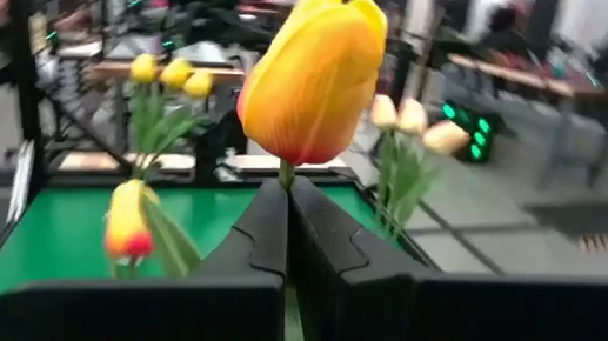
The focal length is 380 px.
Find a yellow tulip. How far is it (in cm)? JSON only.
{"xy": [308, 87], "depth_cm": 9.2}
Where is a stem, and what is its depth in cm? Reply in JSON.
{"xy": [285, 167], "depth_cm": 10.5}
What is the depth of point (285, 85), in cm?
9.5
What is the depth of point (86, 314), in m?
0.035
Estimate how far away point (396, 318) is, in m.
0.044
